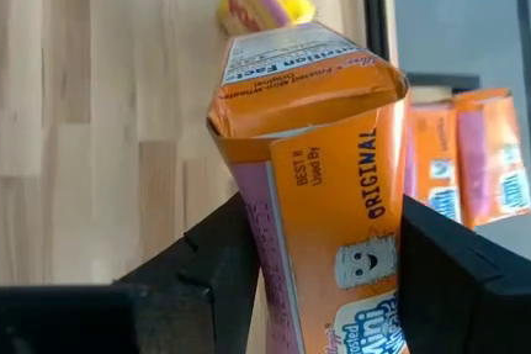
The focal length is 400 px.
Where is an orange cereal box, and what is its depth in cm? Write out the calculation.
Pixel: (497, 199)
Endpoints: (481, 91), (499, 219)
Apparent span = √((499 - 481)² + (219 - 91)²) = 129 px
Actual span ≈ 7.0 cm
Depth = focal length · actual span / apparent span = 400 · 7.0 / 129 = 21.7 cm
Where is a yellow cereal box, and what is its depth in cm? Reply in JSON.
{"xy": [265, 3], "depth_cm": 33.8}
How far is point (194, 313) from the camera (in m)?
0.053
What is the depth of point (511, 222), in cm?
164.5
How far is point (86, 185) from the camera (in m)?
0.392
